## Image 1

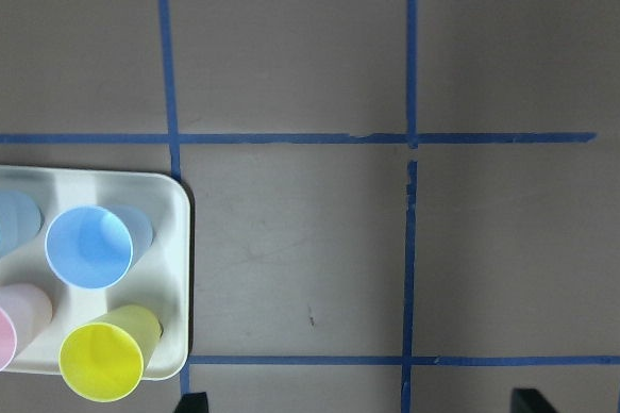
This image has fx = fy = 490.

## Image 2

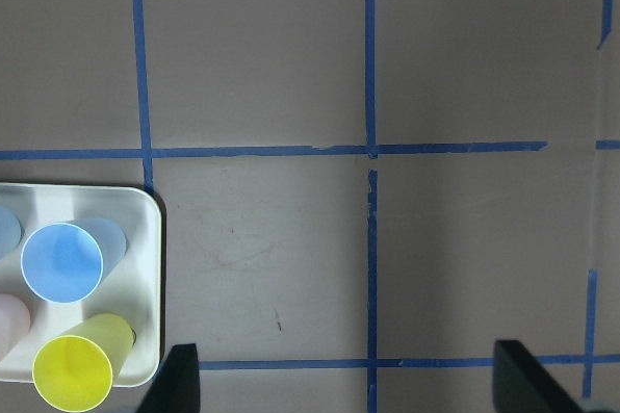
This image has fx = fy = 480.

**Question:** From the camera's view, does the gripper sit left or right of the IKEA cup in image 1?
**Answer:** right

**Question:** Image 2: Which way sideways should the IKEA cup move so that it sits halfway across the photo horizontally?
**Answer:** right

